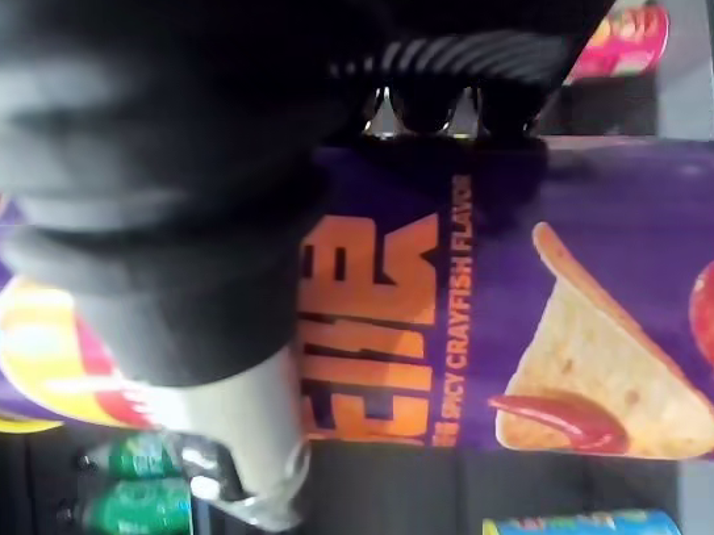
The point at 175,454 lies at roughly 0.07 m from the camera.
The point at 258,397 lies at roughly 0.07 m from the camera.
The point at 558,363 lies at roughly 0.08 m from the camera.
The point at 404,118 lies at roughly 0.10 m from the camera.
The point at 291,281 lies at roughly 0.06 m from the camera.
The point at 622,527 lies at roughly 0.42 m from the camera.
